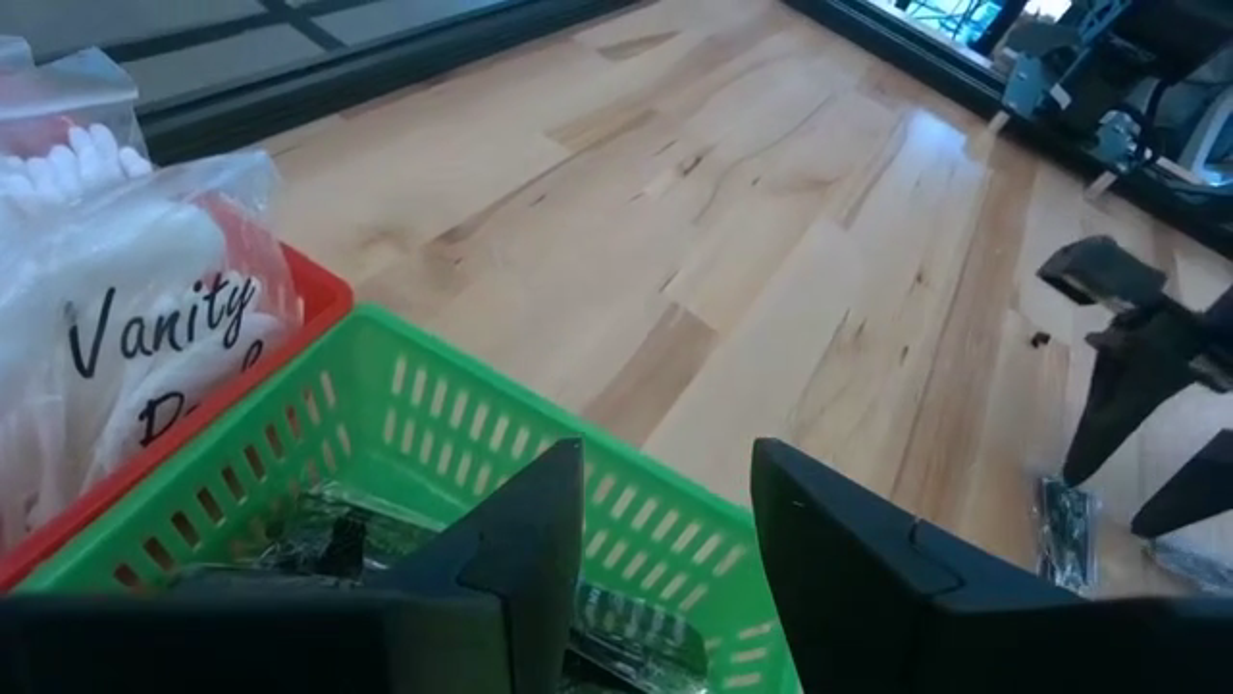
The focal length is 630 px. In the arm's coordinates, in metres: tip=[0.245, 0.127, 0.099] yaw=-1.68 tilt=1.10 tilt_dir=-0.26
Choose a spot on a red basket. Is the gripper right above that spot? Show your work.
Red basket: pixel (322, 288)
Spot straight below the gripper: (553, 653)
Gap right in the picture ≈ -0.086 m
Gap up in the picture ≈ 0.075 m
Picture right, in the arm's axes = (cos(yaw), sin(yaw)) = (cos(-1.68), sin(-1.68)) = (-0.109, -0.994)
Picture up, in the arm's axes = (-sin(yaw), cos(yaw)) = (0.994, -0.109)
Move = gap right · picture right + gap up · picture up = -0.086 · (-0.109, -0.994) + 0.075 · (0.994, -0.109) = (0.084, 0.077) m
Goal = tip + move = (0.245, 0.127) + (0.084, 0.077) = (0.329, 0.204) m
Length of the move = √(0.084² + 0.077²) = 0.114 m
Lined up (within 0.02 m)? 0.114 ≥ 0.02, so no
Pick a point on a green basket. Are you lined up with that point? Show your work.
Green basket: pixel (388, 415)
Spot straight below the gripper: (553, 653)
Gap right in the picture ≈ -0.064 m
Gap up in the picture ≈ 0.058 m
Picture right, in the arm's axes = (cos(yaw), sin(yaw)) = (cos(-1.68), sin(-1.68)) = (-0.109, -0.994)
Picture up, in the arm's axes = (-sin(yaw), cos(yaw)) = (0.994, -0.109)
Move = gap right · picture right + gap up · picture up = -0.064 · (-0.109, -0.994) + 0.058 · (0.994, -0.109) = (0.065, 0.057) m
Goal = tip + move = (0.245, 0.127) + (0.065, 0.057) = (0.310, 0.184) m
Length of the move = √(0.065² + 0.057²) = 0.086 m
Lined up (within 0.02 m)? 0.086 ≥ 0.02, so no
